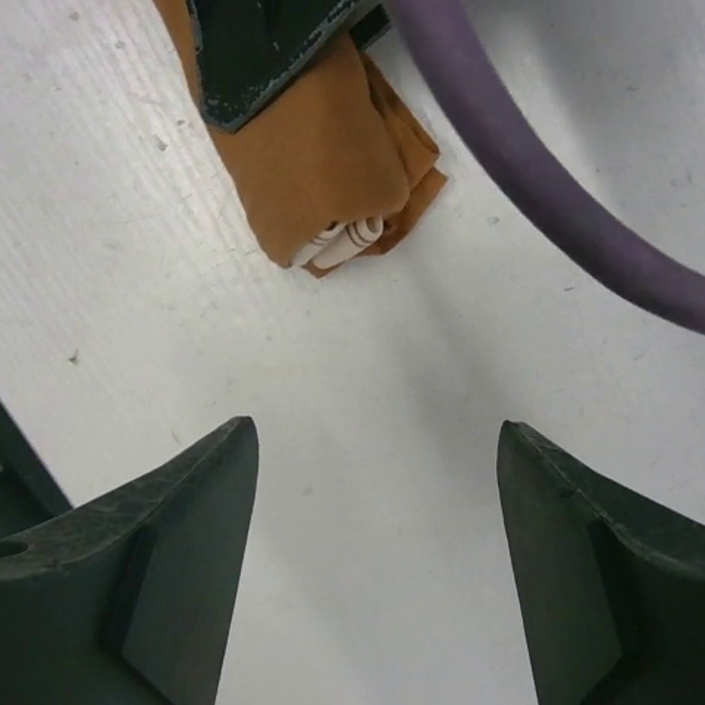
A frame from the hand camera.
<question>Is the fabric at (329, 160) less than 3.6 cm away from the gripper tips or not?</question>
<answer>No</answer>
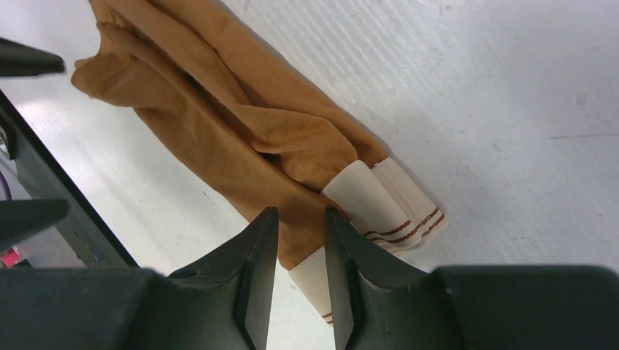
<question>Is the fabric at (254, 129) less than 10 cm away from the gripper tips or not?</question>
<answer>Yes</answer>
